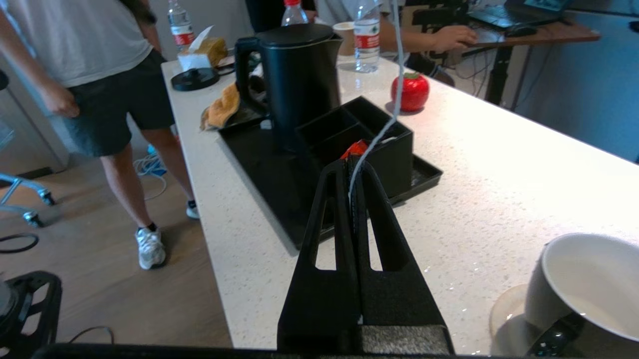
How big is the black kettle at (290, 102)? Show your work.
Actual span ≈ 20.6 cm
Endpoints: (287, 26), (293, 151)
Apparent span = √((293 − 287)² + (151 − 26)²) = 125 px
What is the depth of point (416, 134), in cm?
58.7
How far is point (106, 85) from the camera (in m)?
1.13
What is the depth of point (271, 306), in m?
0.34
